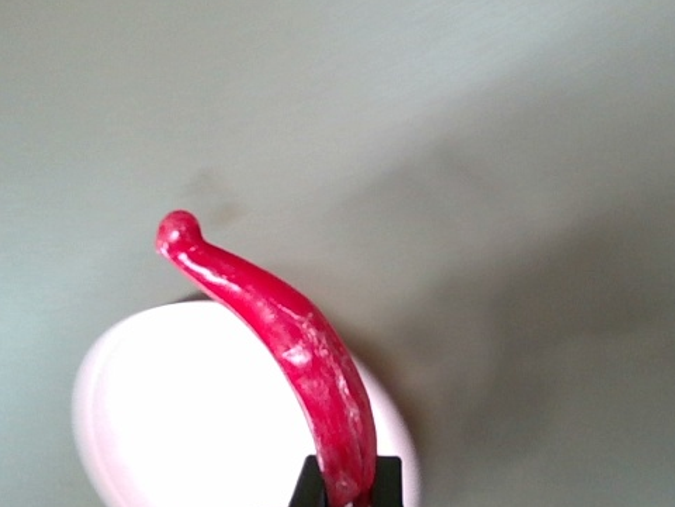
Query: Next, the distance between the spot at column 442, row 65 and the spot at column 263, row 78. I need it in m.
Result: 0.083 metres
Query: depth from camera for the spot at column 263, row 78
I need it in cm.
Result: 25.9 centimetres
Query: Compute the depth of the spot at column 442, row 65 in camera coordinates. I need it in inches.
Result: 9.2 inches
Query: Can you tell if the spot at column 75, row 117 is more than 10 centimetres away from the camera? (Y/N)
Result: Y
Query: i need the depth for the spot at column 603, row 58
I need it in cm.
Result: 21.3 centimetres
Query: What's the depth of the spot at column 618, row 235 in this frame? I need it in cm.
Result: 23.0 centimetres
